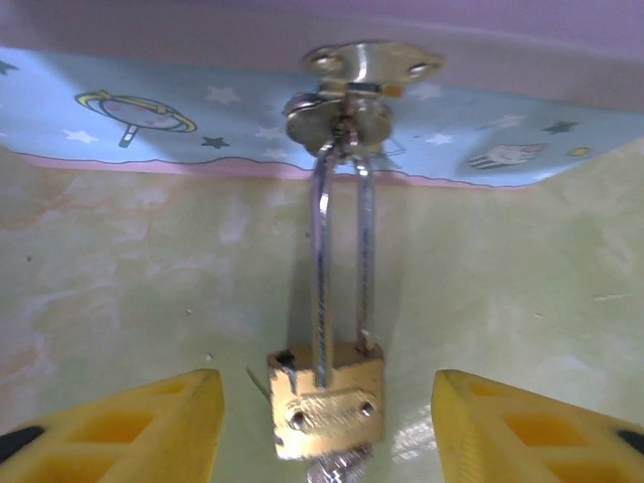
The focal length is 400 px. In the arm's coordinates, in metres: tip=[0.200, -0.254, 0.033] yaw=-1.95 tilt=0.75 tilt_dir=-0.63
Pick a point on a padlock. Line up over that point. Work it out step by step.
Padlock: pixel (324, 403)
Spot straight below the gripper: (326, 364)
Offset right in the picture ≈ 0.001 m
Offset up in the picture ≈ -0.009 m
Picture right, in the arm's axes = (cos(yaw), sin(yaw)) = (cos(-1.95), sin(-1.95)) = (-0.370, -0.929)
Picture up, in the arm's axes = (-sin(yaw), cos(yaw)) = (0.929, -0.370)
Move = offset right × picture right + offset up × picture up = 0.001 × (-0.370, -0.929) + (-0.009) × (0.929, -0.370) = (-0.009, 0.002) m
Goal = tip + move = (0.200, -0.254) + (-0.009, 0.002) = (0.191, -0.252) m
Length of the move = √((-0.009)² + 0.002²) = 0.009 m
Lined up already (within 0.02 m)? 0.009 < 0.02, so yes
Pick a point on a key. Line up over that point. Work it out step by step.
Key: pixel (337, 469)
Spot straight below the gripper: (326, 364)
Offset right in the picture ≈ 0.009 m
Offset up in the picture ≈ -0.031 m
Picture right, in the arm's axes = (cos(yaw), sin(yaw)) = (cos(-1.95), sin(-1.95)) = (-0.370, -0.929)
Picture up, in the arm's axes = (-sin(yaw), cos(yaw)) = (0.929, -0.370)
Move = offset right × picture right + offset up × picture up = 0.009 × (-0.370, -0.929) + (-0.031) × (0.929, -0.370) = (-0.032, 0.003) m
Goal = tip + move = (0.200, -0.254) + (-0.032, 0.003) = (0.168, -0.251) m
Length of the move = √((-0.032)² + 0.003²) = 0.032 m
Lined up already (within 0.02 m)? 0.032 ≥ 0.02, so no
